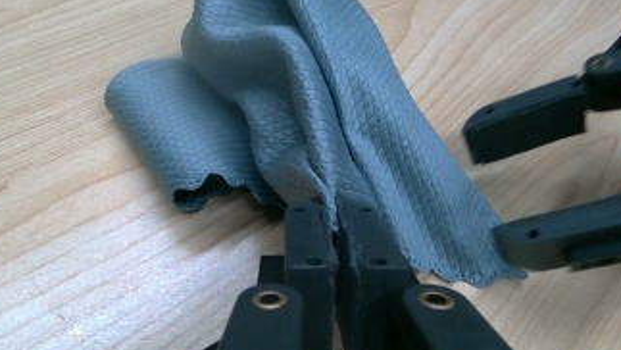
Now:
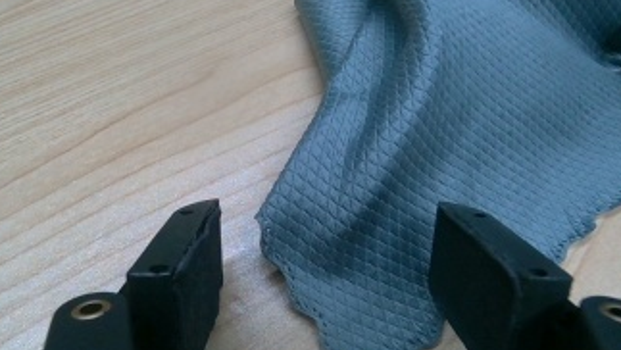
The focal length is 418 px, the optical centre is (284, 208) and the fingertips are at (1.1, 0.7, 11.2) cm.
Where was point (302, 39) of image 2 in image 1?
[119, 139]
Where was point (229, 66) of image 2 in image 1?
[26, 177]
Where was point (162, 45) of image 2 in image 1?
out of view
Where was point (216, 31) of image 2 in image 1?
[17, 135]
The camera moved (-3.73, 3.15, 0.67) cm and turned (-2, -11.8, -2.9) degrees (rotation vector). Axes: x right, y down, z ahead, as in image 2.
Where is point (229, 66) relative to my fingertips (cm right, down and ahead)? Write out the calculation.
In image 1: (26, 177)
Lens distortion: small
With the camera's turn undone = (26, 177) rotated by (2, 11.8, 2.9) degrees = (134, 156)
Shift in x = 134 − 229 = -95 px
Pixels from centre = 134 − 284 = -150 px
Depth = (focal length × move right − pixels from centre × move ahead) / shift = (418 × (-3.73) − (-150) × 0.67) / (-95) = (-1559.14 − (-100.5)) / (-95) = -1458.64 / (-95) = 15.4 cm
Right of the camera = (x − centre x) × depth / focal length = (229 − 284) × 15.4 / 418 = -2.0 cm
Down from the camera = (y − centre y) × depth / focal length = (66 − 208) × 15.4 / 418 = -5.2 cm
Offset = (right, down, depth) − fingertips = (-2.0, -5.2, 15.4) − (1.1, 0.7, 11.2) = (-3.1, -5.9, 4.2) cm
If I closed now, would that point be between the fingertips? no
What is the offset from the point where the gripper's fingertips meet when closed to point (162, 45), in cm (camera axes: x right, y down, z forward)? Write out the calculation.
In image 1: out of view, so can't triangulate
Depth ≈ 15.4 cm
Right of the camera = (x − centre x) × depth / focal length = (162 − 284) × 15.4 / 418 = -4.5 cm
Down from the camera = (y − centre y) × depth / focal length = (45 − 208) × 15.4 / 418 = -6.0 cm
Offset = (right, down, depth) − fingertips = (-4.5, -6.0, 15.4) − (1.1, 0.7, 11.2) = (-5.6, -6.7, 4.2) cm
If I closed now, would that point be between the fingertips? no
